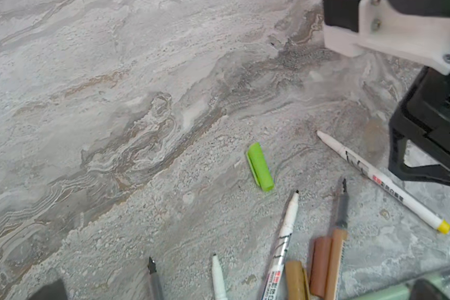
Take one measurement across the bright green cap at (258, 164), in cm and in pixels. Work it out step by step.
Real span ~ 4.1 cm
Edge pixels: (251, 146), (268, 190)
Span in the image = sqrt((268 - 251)**2 + (190 - 146)**2) = 47 px
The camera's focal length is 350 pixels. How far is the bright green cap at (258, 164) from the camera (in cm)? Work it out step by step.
Distance from the camera = focal length * real span / span in the image = 350 * 4.1 / 47 = 30.5 cm
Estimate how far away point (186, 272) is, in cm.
28.5
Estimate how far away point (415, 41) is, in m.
0.213
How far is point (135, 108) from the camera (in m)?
0.365
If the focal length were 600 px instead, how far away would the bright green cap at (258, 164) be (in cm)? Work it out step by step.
Distance from the camera = focal length * real span / span in the image = 600 * 4.1 / 47 = 52.3 cm
